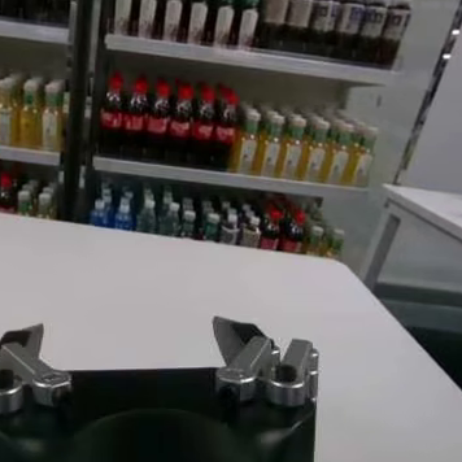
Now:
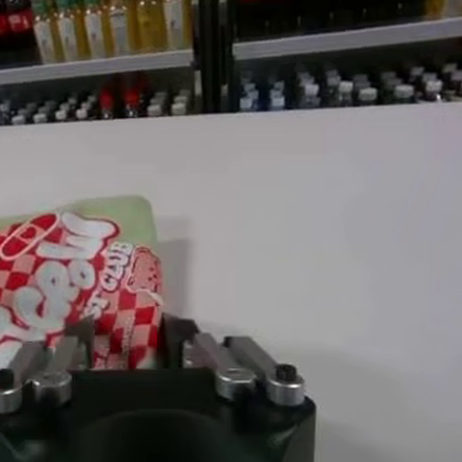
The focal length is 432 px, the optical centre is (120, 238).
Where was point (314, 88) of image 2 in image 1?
[152, 203]
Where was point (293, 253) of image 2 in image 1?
[56, 319]
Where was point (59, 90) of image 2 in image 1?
out of view
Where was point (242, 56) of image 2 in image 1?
[100, 167]
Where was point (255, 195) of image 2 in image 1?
[48, 280]
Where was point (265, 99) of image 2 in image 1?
[115, 204]
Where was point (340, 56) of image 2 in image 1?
[175, 183]
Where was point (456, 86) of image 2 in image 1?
[247, 221]
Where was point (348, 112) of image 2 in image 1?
[129, 234]
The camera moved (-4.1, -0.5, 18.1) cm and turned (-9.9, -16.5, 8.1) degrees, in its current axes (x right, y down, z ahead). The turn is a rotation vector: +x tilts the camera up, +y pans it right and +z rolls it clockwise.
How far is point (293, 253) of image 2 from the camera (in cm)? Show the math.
In image 1: (56, 319)
Lens distortion: small
Corrected for the turn = (56, 319) rotated by (9.9, 16.5, -8.1) degrees = (188, 243)
Shift in x = 188 - 293 = -105 px
Pixels from centre = 188 - 120 = 68 px
Depth = (focal length * move right - pixels from centre * move ahead) / shift = (432 * (-4.1) - 68 * 18.1) / (-105) = (-1771.2 - 1230.8) / (-105) = -3002 / (-105) = 28.6 cm
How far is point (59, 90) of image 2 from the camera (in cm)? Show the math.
In image 1: out of view, so can't triangulate
Estimated depth: about 152.8 cm
